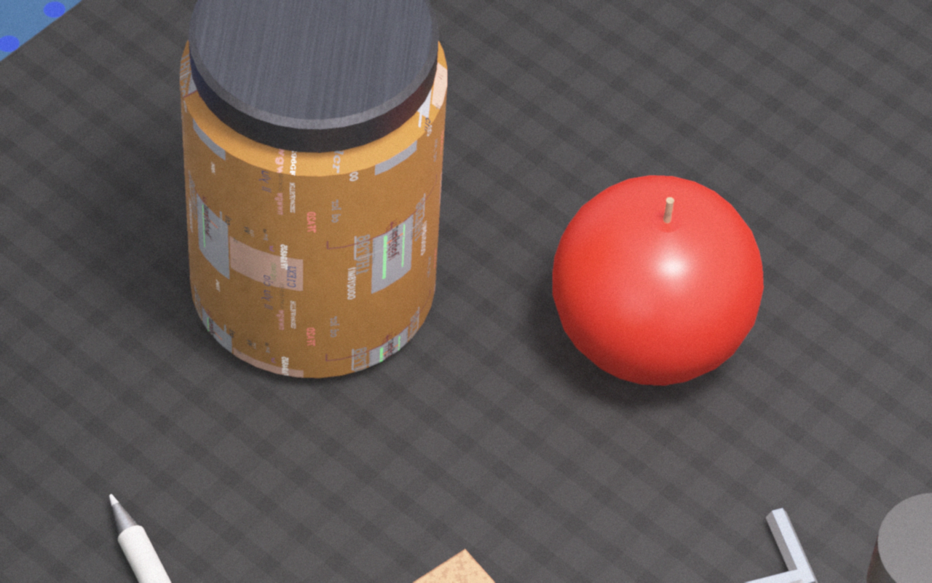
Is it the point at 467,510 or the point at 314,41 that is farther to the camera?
the point at 467,510

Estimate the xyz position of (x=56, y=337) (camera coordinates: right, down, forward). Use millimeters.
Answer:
(-137, 15, 977)

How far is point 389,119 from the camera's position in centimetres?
87.7

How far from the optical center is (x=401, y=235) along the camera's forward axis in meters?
0.922

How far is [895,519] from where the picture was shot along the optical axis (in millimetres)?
672

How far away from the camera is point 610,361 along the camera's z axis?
94.6 centimetres

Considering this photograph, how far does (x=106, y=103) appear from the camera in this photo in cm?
103.9

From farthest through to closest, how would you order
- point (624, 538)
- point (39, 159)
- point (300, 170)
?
point (39, 159) > point (624, 538) > point (300, 170)

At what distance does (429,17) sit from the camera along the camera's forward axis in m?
0.894

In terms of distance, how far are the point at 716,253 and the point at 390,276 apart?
104mm

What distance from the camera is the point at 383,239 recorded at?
0.916 metres

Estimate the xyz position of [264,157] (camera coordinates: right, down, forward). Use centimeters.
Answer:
(-6.1, -4.0, 88.1)

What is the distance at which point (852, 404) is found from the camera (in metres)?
0.975

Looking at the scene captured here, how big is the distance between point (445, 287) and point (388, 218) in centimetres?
9.1

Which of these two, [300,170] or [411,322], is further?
[411,322]

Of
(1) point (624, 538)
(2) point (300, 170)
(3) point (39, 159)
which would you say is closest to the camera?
(2) point (300, 170)

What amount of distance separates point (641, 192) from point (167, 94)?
194mm

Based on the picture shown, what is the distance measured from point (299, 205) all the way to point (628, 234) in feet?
0.365

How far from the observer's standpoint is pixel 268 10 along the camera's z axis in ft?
2.929

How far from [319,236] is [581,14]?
210 millimetres

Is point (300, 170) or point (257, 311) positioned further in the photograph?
point (257, 311)

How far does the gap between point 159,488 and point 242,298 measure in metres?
0.067

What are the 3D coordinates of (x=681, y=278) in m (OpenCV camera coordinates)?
(0.069, -0.004, 0.929)
